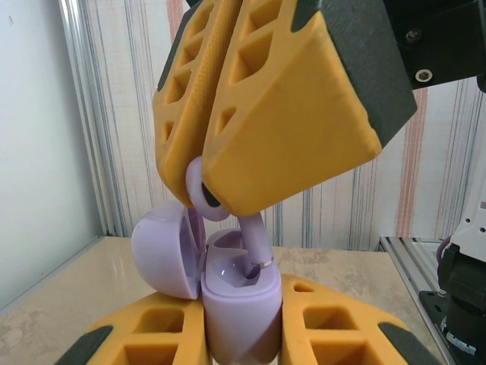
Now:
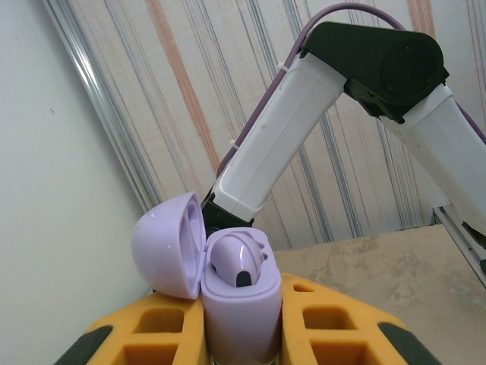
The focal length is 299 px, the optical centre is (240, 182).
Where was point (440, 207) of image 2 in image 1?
[387, 238]
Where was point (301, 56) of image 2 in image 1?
moved
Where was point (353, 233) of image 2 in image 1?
[303, 243]
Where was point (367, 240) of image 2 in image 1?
[319, 253]
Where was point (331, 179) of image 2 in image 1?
hidden
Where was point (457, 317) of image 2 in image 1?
hidden
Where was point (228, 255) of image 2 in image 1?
moved
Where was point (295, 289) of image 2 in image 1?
on the gripper
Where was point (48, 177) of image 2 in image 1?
out of view
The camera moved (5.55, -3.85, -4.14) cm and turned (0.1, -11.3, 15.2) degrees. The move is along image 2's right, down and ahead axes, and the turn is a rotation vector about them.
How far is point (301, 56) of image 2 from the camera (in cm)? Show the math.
Match in image 1: it moved, so can't triangulate
Estimated depth ≈ 28.8 cm
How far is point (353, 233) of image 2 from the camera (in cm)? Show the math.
Match in image 1: (303, 243)
Lens distortion: small
Corrected for the turn = (303, 243) rotated by (-0.1, 11.3, -15.2) degrees = (383, 220)
Parallax in x = 383 − 353 = 30 px
Pixels from centre = 383 − 240 = 143 px
Depth = (focal length × move right − pixels from centre × move ahead) / parallax = (299 × 5.55 − 143 × (-4.14)) / 30 = (1659.45 − (-592.02)) / 30 = 2251.47 / 30 = 75.0 cm
